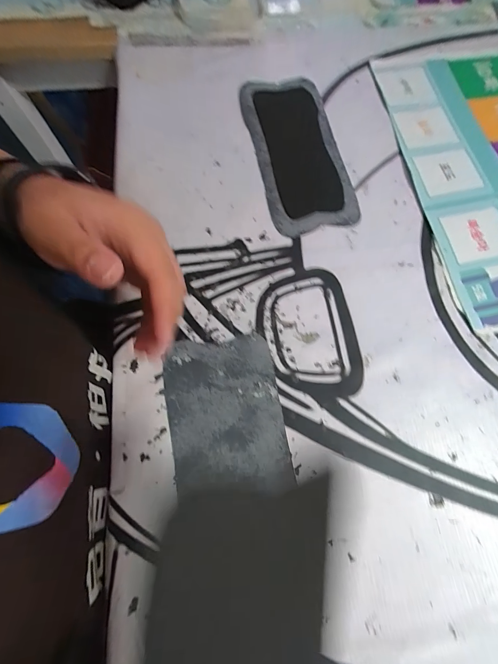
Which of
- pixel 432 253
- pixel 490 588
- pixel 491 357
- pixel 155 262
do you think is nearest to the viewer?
pixel 155 262

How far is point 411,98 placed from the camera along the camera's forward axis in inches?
14.96

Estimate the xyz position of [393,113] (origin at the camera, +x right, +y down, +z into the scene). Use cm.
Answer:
(17.7, -25.8, 37.3)

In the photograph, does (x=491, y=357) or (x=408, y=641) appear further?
(x=491, y=357)

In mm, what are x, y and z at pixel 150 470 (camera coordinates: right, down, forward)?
(-81, 117, 245)

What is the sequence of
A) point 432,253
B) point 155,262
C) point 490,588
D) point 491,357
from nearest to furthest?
point 155,262, point 490,588, point 491,357, point 432,253

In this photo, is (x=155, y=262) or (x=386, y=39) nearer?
(x=155, y=262)

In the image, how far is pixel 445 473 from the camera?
0.765 feet

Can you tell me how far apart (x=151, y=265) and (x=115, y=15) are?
20.19 inches

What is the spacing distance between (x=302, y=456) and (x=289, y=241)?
0.22 m

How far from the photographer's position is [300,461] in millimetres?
247

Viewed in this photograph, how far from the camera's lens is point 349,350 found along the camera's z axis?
27.9 centimetres

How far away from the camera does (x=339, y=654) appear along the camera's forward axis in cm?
18.9

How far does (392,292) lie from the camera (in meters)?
0.30

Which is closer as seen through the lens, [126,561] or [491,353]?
[126,561]

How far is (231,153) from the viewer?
36.9 cm

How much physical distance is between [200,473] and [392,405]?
18.0 cm

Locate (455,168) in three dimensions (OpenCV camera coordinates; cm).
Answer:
(23.7, -18.2, 34.1)

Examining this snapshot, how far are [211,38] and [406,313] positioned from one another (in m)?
0.46

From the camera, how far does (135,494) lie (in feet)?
0.78

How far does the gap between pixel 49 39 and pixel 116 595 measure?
0.66 m

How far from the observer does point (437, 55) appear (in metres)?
0.41
